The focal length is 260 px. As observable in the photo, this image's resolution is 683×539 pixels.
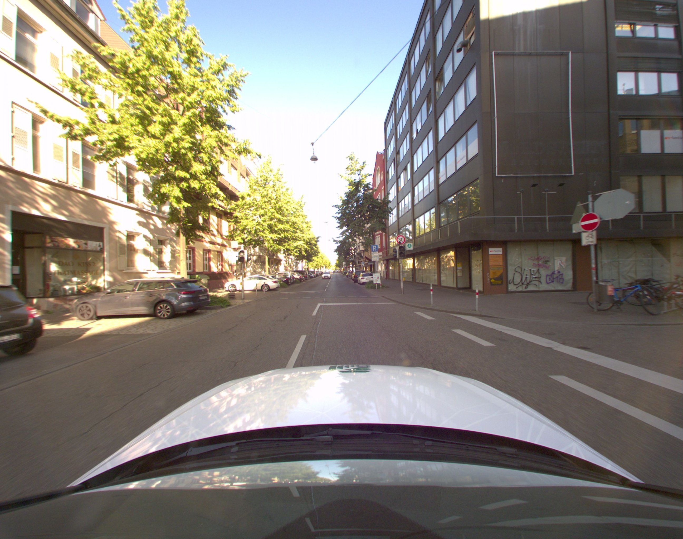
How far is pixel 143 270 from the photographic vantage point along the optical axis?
15.9 meters

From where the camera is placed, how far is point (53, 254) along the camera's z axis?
11.8 metres

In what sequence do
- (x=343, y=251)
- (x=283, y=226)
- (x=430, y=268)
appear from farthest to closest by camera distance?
(x=343, y=251) > (x=283, y=226) > (x=430, y=268)

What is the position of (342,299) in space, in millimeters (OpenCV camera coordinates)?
(-224, 1775, 14524)

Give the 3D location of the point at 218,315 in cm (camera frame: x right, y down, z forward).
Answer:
(-499, 183, 1001)

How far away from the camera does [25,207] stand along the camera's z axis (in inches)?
393

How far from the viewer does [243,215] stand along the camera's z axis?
79.9 feet

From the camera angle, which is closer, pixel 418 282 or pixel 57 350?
pixel 57 350

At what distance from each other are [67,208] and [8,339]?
1021 centimetres

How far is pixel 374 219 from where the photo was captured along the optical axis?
961 inches

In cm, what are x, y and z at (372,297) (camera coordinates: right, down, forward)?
(165, 183, 1625)

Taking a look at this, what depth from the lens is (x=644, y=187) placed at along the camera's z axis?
1555 cm

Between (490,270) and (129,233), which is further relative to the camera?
(129,233)

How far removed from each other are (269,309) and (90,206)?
416 inches

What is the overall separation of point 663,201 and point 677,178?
6.40ft

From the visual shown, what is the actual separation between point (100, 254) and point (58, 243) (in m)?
2.24

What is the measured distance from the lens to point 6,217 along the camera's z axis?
9428 mm

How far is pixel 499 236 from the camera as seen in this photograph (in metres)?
12.4

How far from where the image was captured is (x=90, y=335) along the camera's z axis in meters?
6.67

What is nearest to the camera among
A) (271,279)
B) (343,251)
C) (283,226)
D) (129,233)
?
(129,233)

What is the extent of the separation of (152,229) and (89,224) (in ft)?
14.4

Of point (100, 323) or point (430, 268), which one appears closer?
point (100, 323)

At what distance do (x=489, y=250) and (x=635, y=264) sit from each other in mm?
7933
